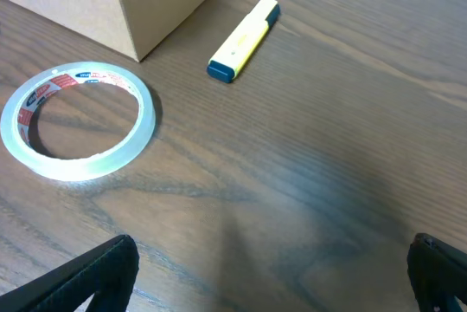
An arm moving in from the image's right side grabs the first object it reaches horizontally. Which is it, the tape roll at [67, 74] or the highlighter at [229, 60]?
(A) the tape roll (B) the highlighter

B

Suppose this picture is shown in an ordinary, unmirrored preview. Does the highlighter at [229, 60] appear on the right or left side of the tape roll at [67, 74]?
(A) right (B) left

A

